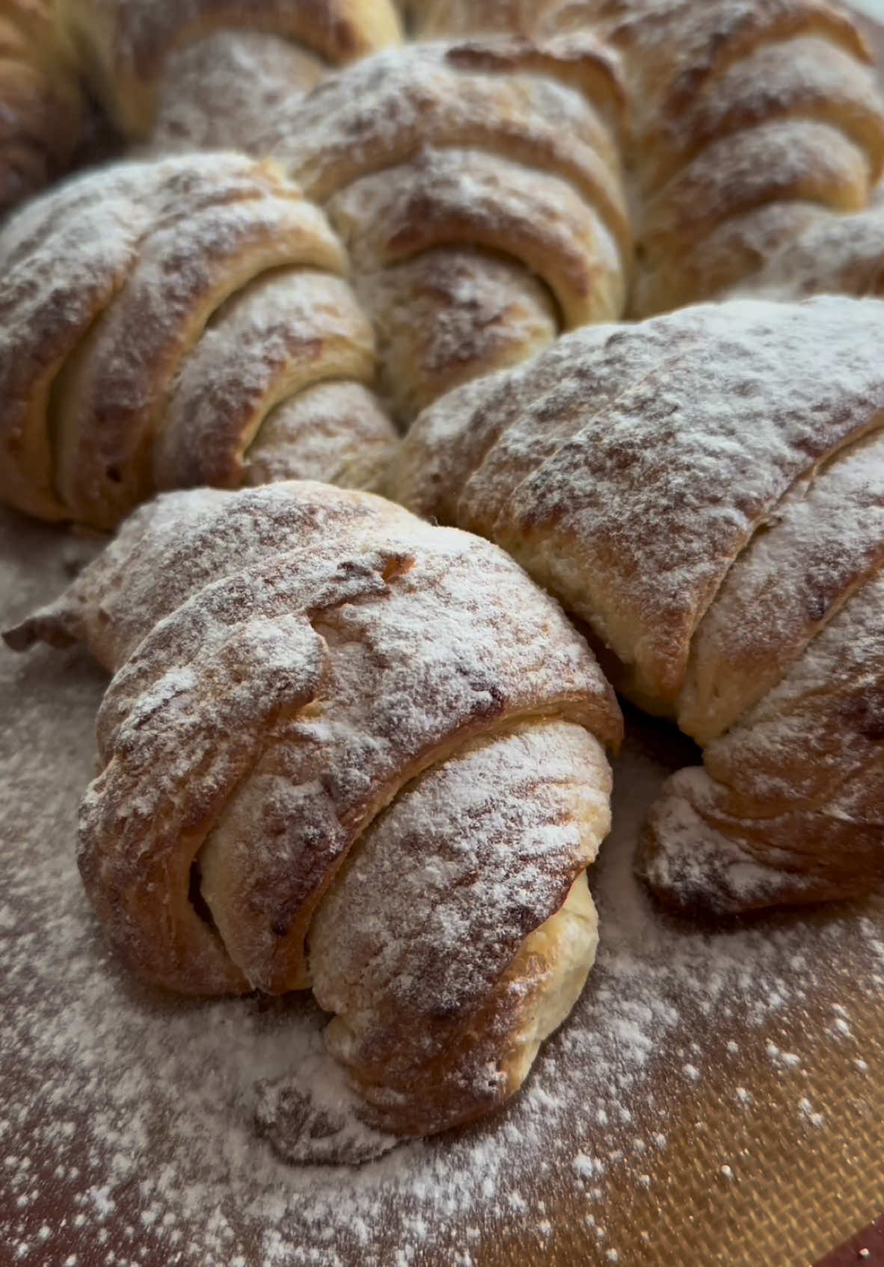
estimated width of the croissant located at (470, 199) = 6.6cm
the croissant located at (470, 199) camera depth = 29.5cm
